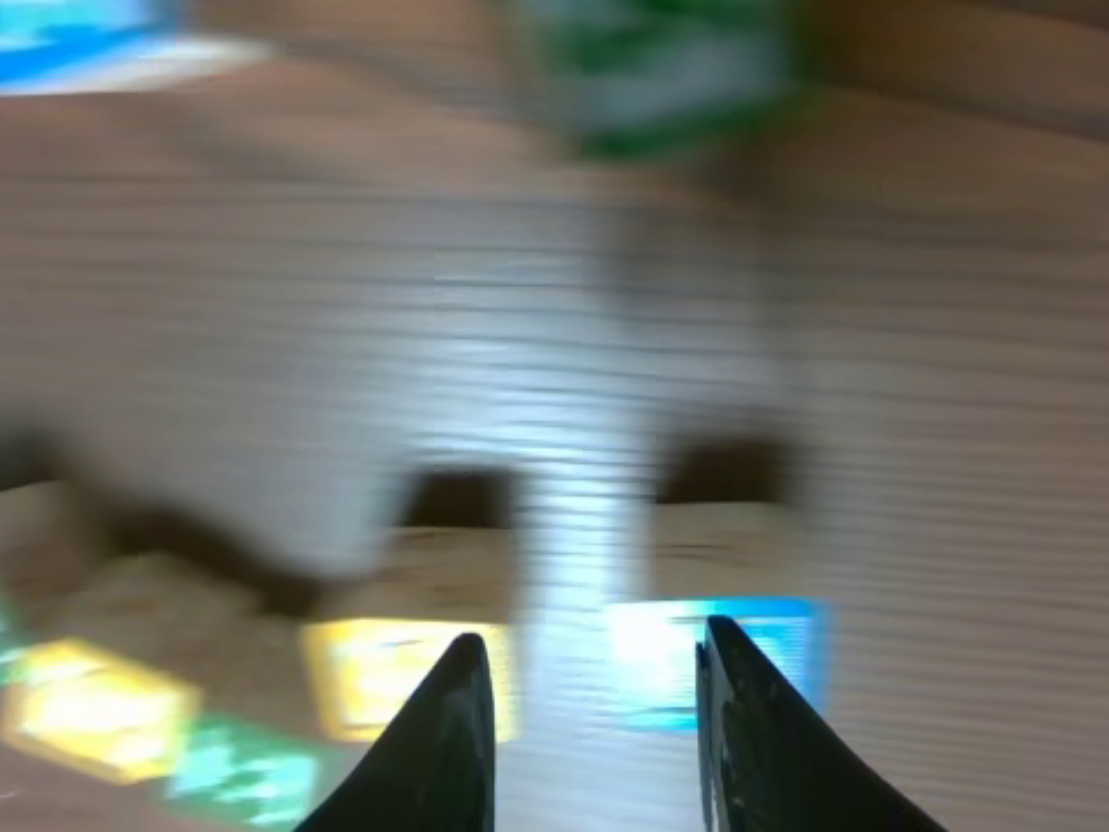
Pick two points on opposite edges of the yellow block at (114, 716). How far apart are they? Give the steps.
Physical size ≈ 3.6 cm
Edge pixels: (12, 683), (185, 740)
Size in pixels = √((185 − 12)² + (740 − 683)²) = 182 px
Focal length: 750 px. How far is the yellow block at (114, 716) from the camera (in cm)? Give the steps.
Depth = focal length × physical size ÷ size in pixels = 750 × 3.6 ÷ 182 = 14.8 cm
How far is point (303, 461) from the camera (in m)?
0.158
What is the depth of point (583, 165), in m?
0.129
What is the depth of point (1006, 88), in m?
0.119
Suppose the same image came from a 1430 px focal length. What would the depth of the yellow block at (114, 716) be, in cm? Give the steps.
Depth = focal length × physical size ÷ size in pixels = 1430 × 3.6 ÷ 182 = 28.3 cm
